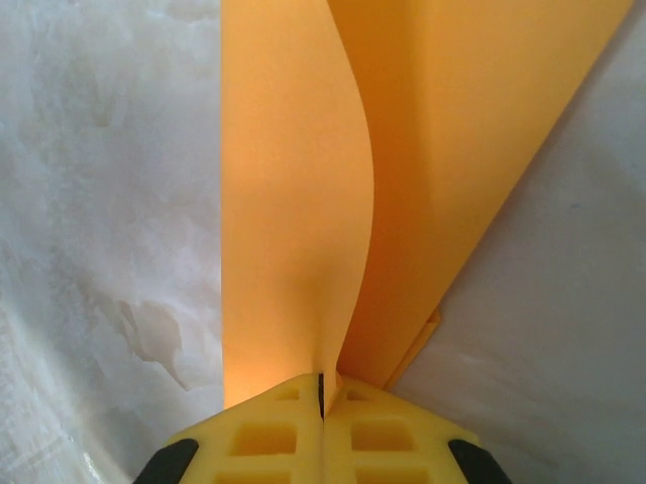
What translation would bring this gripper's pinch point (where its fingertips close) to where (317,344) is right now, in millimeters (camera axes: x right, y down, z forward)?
(-2, -13, -1)

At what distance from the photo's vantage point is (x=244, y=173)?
0.10 meters

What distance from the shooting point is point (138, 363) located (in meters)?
0.15

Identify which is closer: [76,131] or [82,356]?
[76,131]

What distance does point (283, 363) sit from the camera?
0.331ft

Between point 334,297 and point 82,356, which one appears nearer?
point 334,297

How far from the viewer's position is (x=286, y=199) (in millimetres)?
91

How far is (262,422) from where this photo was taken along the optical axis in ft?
0.23

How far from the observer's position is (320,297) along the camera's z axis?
0.296 feet

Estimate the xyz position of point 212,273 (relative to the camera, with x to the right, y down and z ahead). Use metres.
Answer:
(-0.032, 0.008, 0.116)

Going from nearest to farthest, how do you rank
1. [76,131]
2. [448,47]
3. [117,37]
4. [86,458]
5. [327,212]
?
1. [448,47]
2. [327,212]
3. [117,37]
4. [76,131]
5. [86,458]

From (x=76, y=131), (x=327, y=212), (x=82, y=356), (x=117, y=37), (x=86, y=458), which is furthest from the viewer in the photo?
(x=86, y=458)

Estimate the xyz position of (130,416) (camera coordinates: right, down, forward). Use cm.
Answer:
(-8.1, 7.2, 16.5)

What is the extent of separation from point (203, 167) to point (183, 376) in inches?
2.85

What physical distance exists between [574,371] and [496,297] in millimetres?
16

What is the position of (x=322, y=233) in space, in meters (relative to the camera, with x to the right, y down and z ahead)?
(0.000, -0.003, 0.087)

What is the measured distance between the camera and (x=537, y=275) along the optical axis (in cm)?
6.5

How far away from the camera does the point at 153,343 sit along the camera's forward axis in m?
0.14

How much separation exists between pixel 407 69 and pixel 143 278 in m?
0.11

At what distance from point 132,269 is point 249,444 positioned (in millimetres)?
95

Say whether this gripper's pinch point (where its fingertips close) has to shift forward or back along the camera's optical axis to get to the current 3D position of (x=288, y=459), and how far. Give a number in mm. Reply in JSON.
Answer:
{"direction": "back", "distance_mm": 34}

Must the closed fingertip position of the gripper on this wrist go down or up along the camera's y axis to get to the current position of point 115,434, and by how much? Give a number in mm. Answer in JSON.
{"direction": "down", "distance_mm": 50}

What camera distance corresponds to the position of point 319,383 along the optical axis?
84 mm

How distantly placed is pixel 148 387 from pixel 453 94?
14.7cm

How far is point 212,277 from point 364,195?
0.06m

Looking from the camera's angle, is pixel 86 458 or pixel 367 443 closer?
pixel 367 443

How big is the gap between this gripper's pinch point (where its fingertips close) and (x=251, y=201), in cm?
5.0
